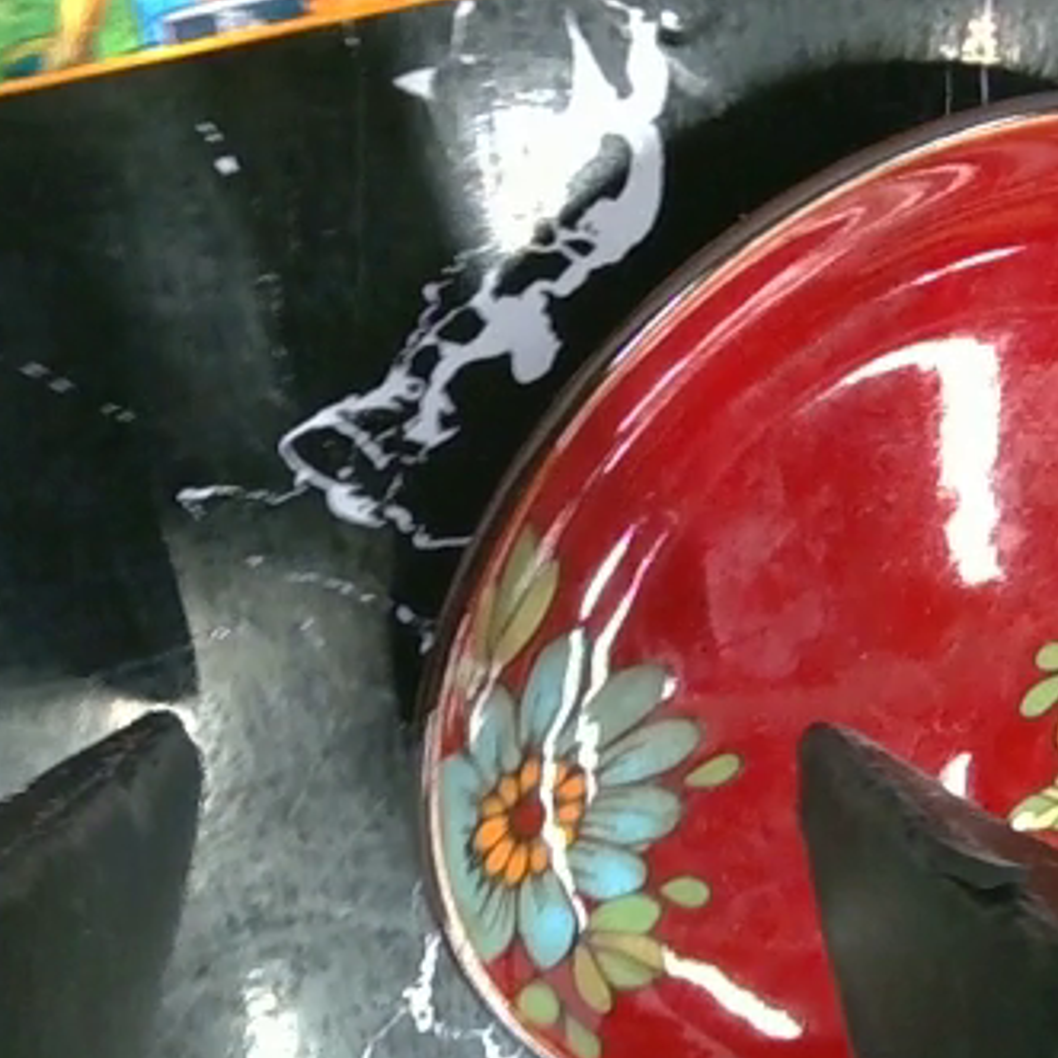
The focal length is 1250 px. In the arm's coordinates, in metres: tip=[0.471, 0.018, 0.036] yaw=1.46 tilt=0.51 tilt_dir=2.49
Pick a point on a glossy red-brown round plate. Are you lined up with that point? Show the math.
Glossy red-brown round plate: pixel (1037, 461)
Going straight down, the gripper lands at: (494, 731)
Error right in the picture ~ 0.079 m
Error up in the picture ~ 0.025 m
Picture right, in the arm's axes = (cos(yaw), sin(yaw)) = (cos(1.46), sin(1.46)) = (0.111, 0.994)
Picture up, in the arm's axes = (-sin(yaw), cos(yaw)) = (-0.994, 0.111)
Move = error right * picture right + error up * picture up = 0.079 * (0.111, 0.994) + 0.025 * (-0.994, 0.111) = (-0.016, 0.081) m
New position = tip + move = (0.471, 0.018) + (-0.016, 0.081) = (0.455, 0.099) m
Distance to move = sqrt((-0.016)**2 + 0.081**2) = 0.083 m
Lined up (within 0.02 m)? 0.083 >= 0.02, so no
